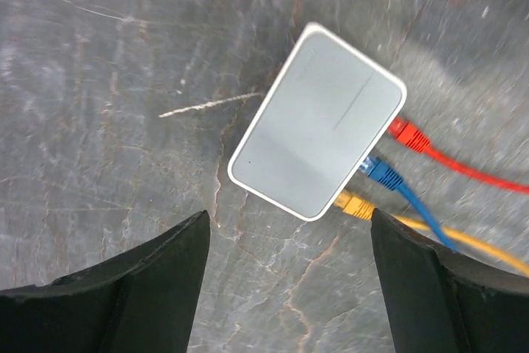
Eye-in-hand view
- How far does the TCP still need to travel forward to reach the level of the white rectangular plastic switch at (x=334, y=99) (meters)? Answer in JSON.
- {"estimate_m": 0.067}
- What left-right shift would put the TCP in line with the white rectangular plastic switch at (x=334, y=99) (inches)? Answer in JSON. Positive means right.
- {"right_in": 1.0}
